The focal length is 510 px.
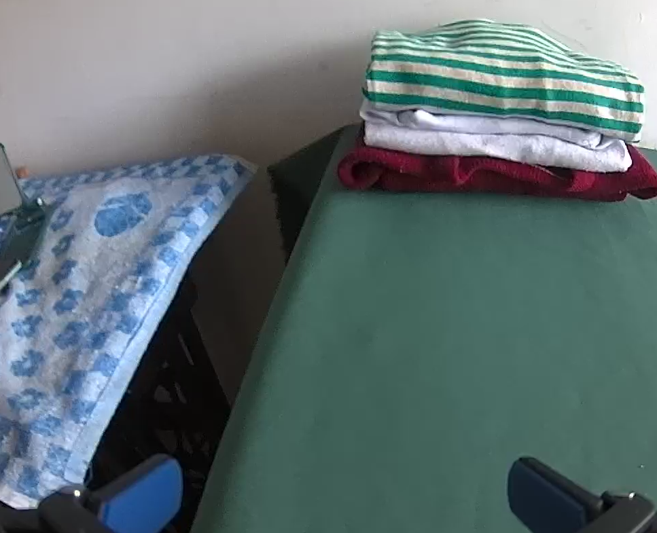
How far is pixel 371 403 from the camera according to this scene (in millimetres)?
297

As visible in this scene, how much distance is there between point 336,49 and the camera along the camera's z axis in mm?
556

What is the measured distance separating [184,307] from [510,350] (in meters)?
0.458

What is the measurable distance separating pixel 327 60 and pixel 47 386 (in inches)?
17.92

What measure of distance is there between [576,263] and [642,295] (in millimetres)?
61

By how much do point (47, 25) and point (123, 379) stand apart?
1.702ft

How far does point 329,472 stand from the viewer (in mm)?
263

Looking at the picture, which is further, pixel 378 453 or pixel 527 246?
pixel 527 246

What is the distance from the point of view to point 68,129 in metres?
0.661

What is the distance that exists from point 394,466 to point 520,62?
0.342 meters

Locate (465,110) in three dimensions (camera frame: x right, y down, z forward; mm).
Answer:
(114, -136, 410)

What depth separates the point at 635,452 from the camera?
0.246 meters

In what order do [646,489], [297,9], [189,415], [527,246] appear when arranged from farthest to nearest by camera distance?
[189,415]
[297,9]
[527,246]
[646,489]

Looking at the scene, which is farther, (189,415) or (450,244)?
(189,415)

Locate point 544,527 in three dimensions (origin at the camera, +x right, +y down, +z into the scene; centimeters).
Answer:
(5.2, 6.1, 10.2)

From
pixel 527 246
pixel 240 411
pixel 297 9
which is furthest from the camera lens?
pixel 297 9

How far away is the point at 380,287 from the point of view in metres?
0.374

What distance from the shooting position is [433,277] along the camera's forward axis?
0.378 m

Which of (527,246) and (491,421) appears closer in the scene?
(491,421)

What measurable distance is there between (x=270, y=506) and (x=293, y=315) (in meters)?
0.145

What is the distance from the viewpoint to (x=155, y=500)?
10.8 cm

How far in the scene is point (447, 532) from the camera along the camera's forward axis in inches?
8.96

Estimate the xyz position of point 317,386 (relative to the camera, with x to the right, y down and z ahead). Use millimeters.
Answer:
(-7, 75, 310)
